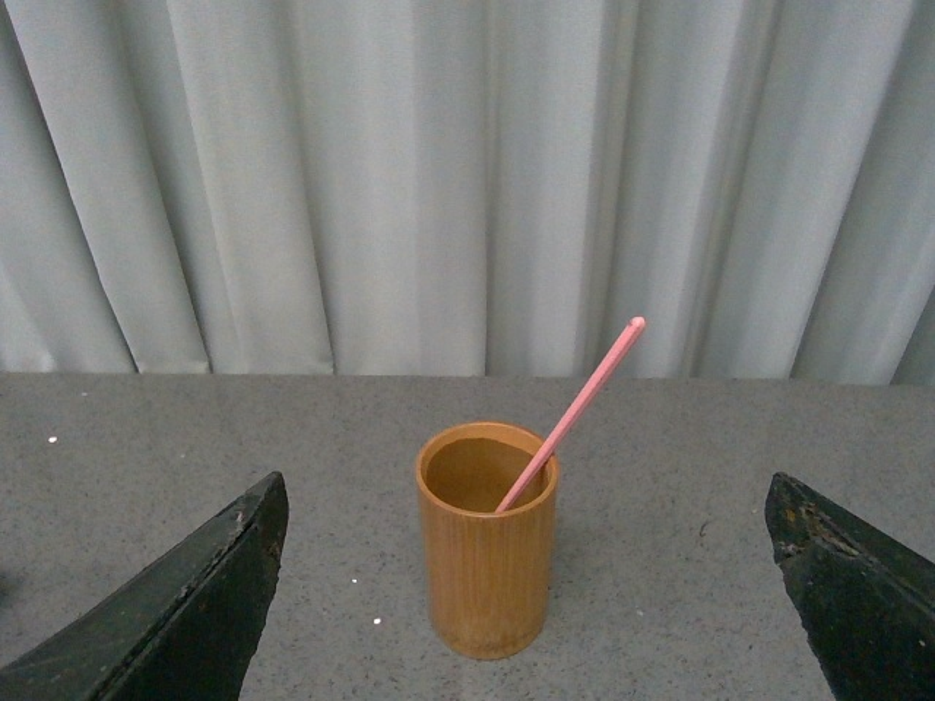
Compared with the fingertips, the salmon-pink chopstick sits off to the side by 71 millimetres to the right.
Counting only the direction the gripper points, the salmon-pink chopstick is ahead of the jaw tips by 188 millimetres.
